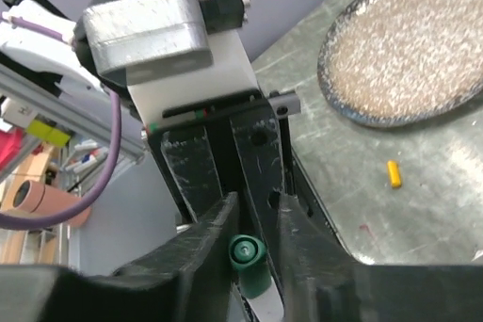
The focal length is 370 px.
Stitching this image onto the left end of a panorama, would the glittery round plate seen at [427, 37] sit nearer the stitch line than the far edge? Yes
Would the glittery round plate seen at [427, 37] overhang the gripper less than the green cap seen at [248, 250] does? No
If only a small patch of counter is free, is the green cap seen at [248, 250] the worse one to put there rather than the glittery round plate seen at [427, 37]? No
